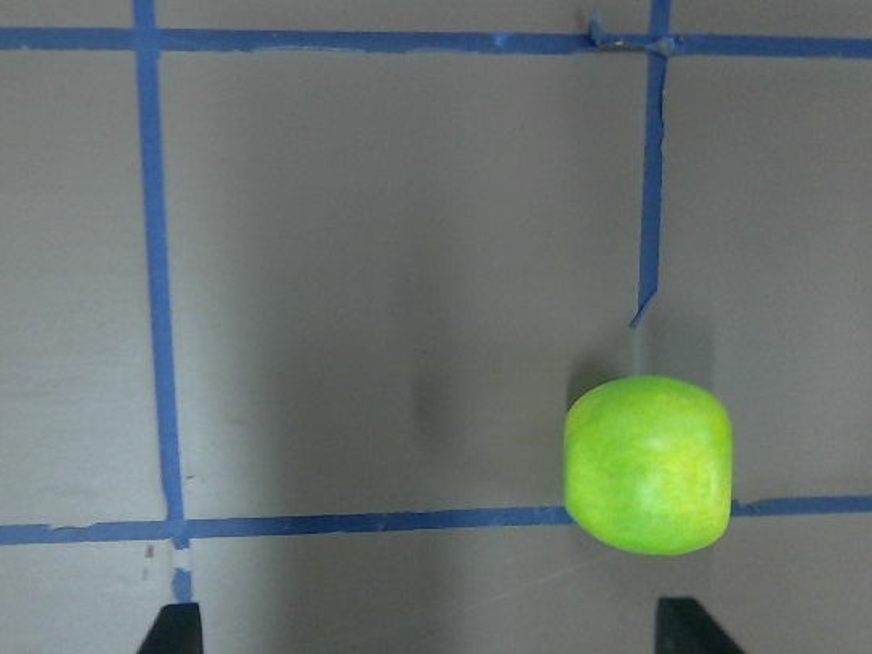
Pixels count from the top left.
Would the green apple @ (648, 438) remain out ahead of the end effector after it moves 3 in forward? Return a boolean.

True

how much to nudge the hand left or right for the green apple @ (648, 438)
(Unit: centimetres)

right by 10.7

